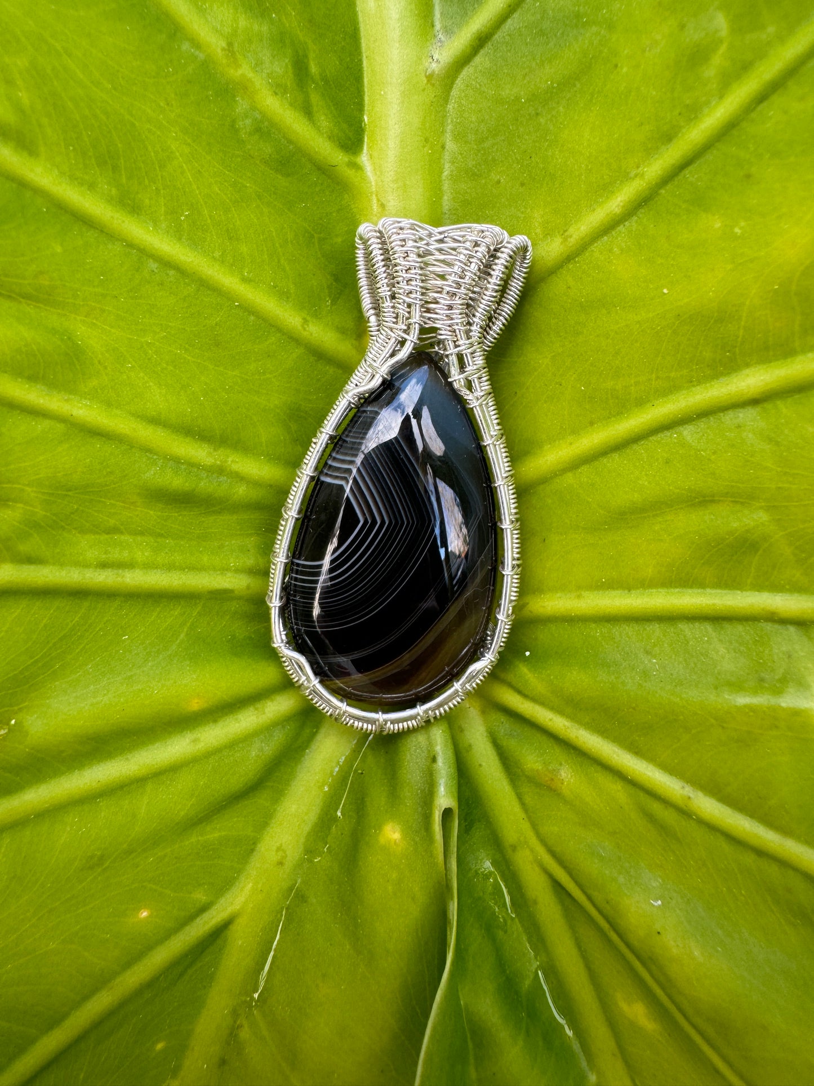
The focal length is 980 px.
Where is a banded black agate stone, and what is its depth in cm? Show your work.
Pixel: (397, 545)
Edge pixels: (374, 701), (423, 353)
Size in pixels = √((423 − 374)² + (701 − 353)²) = 351 px
Real size ≈ 3.9 cm
Distance from the camera = focal length × real size ÷ size in pixels = 980 × 3.9 ÷ 351 = 10.9 cm
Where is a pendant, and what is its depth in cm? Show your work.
Pixel: (407, 492)
Edge pixels: (368, 731), (450, 227)
Size in pixels = √((450 − 368)² + (731 − 227)²) = 511 px
Real size ≈ 5.7 cm
Distance from the camera = focal length × real size ÷ size in pixels = 980 × 5.7 ÷ 511 = 10.9 cm
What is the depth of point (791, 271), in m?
0.099
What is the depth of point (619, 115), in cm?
10.3
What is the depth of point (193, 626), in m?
0.109
